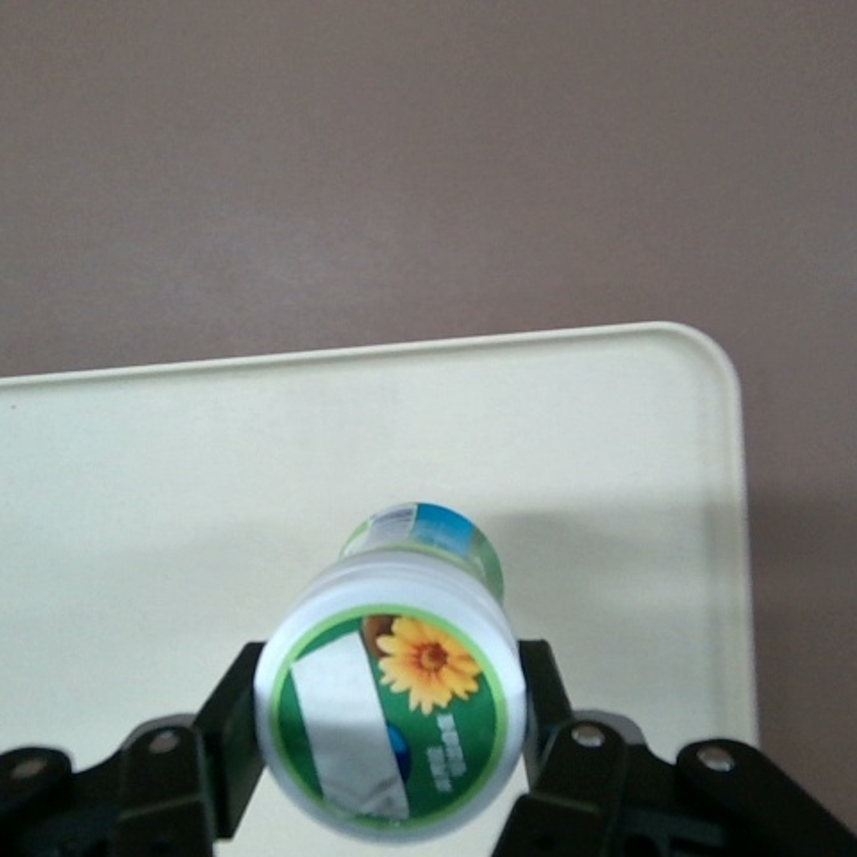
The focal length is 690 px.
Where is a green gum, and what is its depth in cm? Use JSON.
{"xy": [393, 716], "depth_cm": 13.1}
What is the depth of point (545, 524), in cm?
31.2
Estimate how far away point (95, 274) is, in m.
0.319
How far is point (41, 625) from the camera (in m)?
0.328
